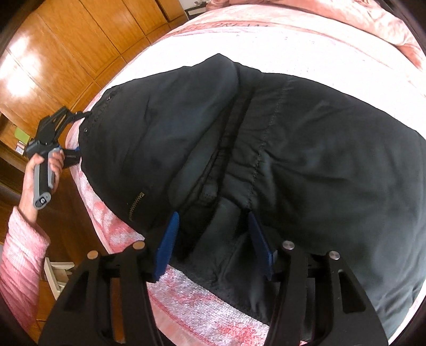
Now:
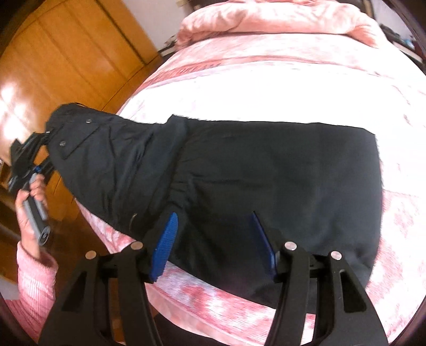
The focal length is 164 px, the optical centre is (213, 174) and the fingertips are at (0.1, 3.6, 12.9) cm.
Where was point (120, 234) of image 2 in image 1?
[114, 217]
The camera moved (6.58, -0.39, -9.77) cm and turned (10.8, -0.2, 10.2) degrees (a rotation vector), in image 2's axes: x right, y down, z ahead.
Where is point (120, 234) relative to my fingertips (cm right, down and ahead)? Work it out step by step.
Same point in image 1: (114, 217)
Lens distortion: too large to triangulate
Depth by eye: about 26.9 cm
Right of the camera: about -18.2 cm
Down from the camera: about 11.7 cm
Offset = (right, down, depth) - fingertips = (-18.2, 11.7, 26.9) - (0.1, 3.6, 12.9) = (-18.3, 8.1, 14.0) cm
Between the fingers? no
